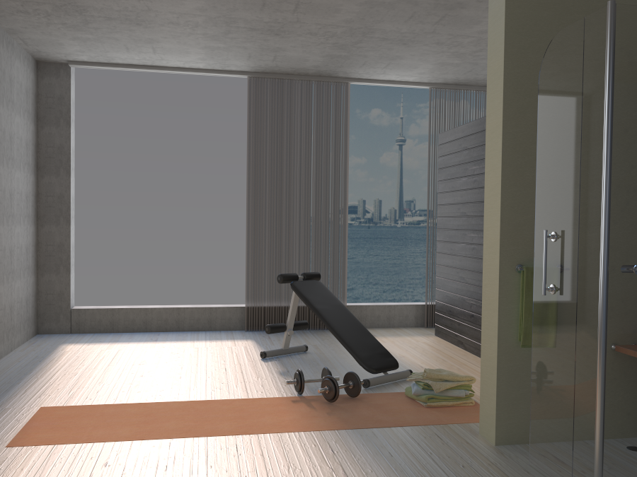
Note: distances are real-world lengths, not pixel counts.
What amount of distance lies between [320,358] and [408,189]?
31.4m

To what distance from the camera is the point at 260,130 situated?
6.76m

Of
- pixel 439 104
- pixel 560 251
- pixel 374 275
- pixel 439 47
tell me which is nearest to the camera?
pixel 560 251

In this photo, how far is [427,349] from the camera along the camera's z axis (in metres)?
5.90

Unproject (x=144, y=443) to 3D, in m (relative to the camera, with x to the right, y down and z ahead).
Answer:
(-0.92, 1.09, 3.33)

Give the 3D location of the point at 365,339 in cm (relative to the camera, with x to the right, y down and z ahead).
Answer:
(37, 79, 488)

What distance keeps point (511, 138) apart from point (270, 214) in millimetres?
3828

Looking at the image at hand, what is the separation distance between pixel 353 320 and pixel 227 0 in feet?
8.54

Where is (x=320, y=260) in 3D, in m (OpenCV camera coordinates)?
(0.03, 0.24, 6.93)

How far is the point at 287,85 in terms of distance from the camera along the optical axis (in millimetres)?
6777

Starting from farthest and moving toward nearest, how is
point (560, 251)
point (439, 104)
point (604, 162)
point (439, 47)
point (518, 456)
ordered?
1. point (439, 104)
2. point (439, 47)
3. point (518, 456)
4. point (560, 251)
5. point (604, 162)

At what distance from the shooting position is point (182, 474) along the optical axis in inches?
115

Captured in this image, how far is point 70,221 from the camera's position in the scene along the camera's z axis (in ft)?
21.3

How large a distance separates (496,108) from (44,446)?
2970mm

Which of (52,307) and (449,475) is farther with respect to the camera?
(52,307)

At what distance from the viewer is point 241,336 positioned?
6.50 m

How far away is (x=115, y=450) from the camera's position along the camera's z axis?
3.23 meters

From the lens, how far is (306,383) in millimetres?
4607

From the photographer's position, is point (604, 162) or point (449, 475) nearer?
point (604, 162)

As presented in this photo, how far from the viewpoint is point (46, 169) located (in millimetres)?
6437

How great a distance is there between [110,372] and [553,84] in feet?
12.4

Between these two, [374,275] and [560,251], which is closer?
[560,251]

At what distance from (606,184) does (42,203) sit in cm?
560
